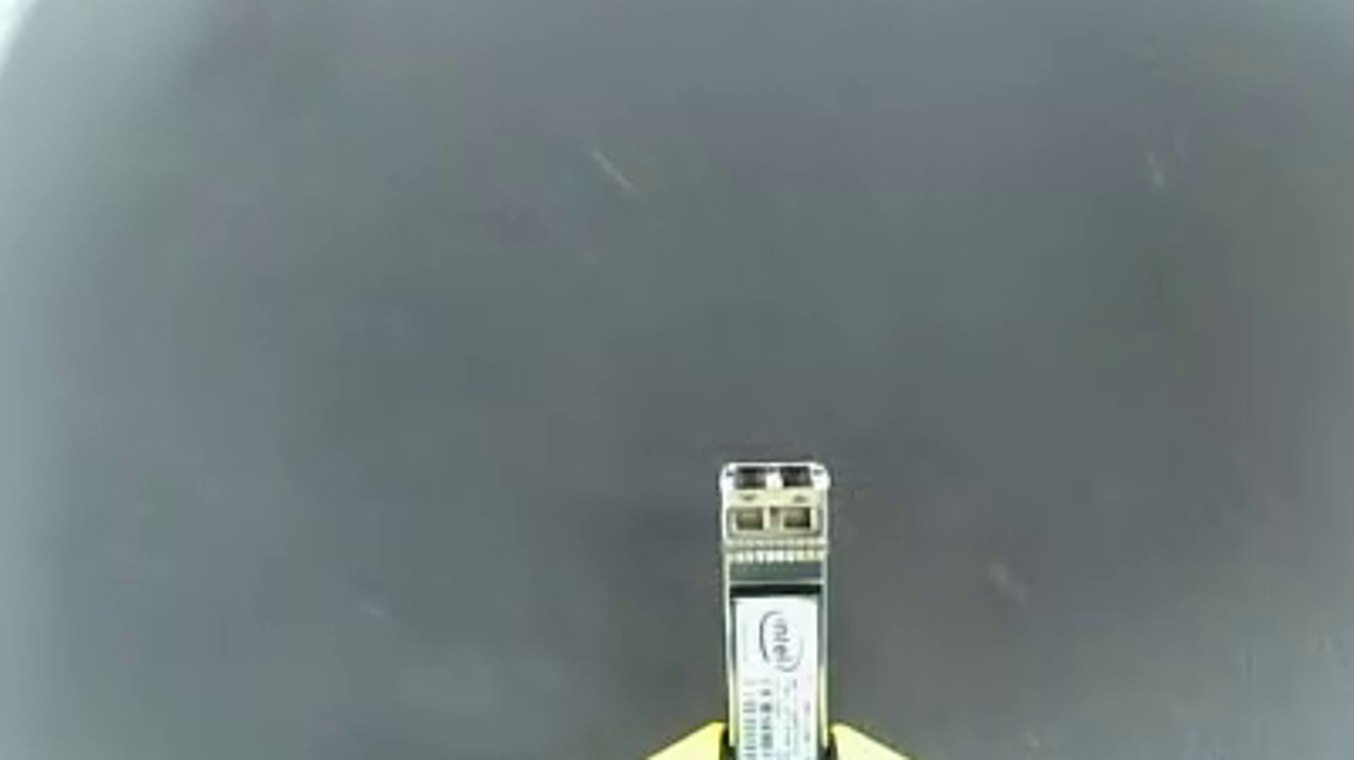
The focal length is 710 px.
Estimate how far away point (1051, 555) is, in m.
0.105
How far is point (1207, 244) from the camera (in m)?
0.106
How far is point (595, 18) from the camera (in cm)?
11.6
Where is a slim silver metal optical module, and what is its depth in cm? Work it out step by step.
Location: (778, 501)
Edge pixels: (727, 650), (822, 650)
Size in the image = 822 - 727 = 95 px
Real size ≈ 1.3 cm
Distance = focal length * real size / size in the image = 710 * 1.3 / 95 = 9.7 cm
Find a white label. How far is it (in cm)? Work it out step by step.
Location: (778, 626)
Edge pixels: (734, 716), (818, 716)
Size in the image = 818 - 734 = 84 px
Real size ≈ 1.2 cm
Distance = focal length * real size / size in the image = 710 * 1.2 / 84 = 10.1 cm
